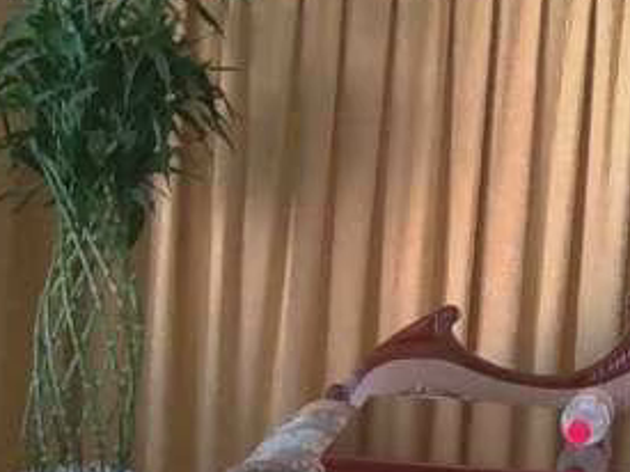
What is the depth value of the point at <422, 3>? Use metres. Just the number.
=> 3.233
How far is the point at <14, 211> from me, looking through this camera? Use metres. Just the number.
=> 3.389
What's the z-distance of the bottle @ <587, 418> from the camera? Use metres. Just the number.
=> 1.135
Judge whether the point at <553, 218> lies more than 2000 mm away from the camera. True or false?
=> true
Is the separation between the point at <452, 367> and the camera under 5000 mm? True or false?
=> true
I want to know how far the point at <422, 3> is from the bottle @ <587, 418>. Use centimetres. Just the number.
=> 234.9
